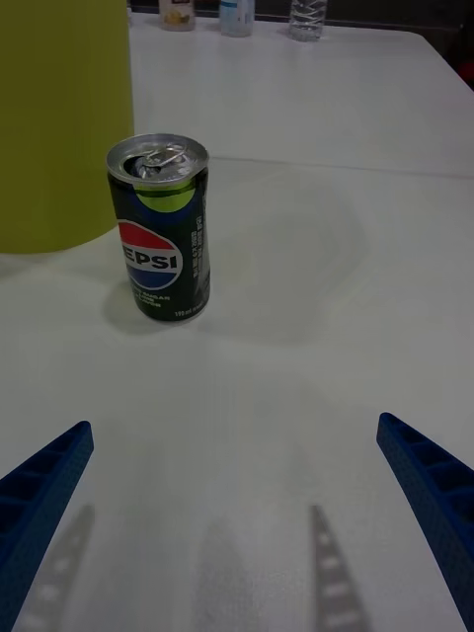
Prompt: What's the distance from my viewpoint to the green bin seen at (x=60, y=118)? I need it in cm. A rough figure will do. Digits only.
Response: 24

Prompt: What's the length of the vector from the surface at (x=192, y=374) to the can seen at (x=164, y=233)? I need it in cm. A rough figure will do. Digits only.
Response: 8

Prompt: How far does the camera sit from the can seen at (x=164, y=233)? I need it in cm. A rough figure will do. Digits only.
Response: 20

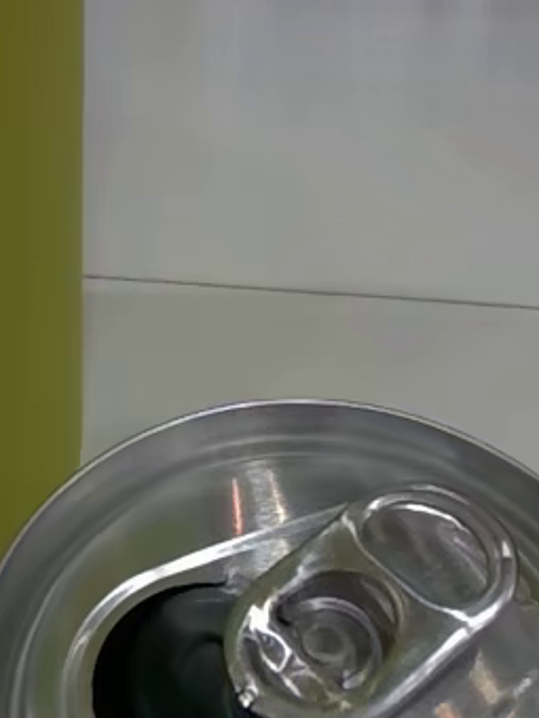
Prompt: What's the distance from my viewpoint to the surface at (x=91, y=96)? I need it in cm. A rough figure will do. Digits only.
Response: 42

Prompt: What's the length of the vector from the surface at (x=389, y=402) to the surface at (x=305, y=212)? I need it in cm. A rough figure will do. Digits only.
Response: 12

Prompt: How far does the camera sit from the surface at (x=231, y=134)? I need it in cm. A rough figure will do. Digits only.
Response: 39

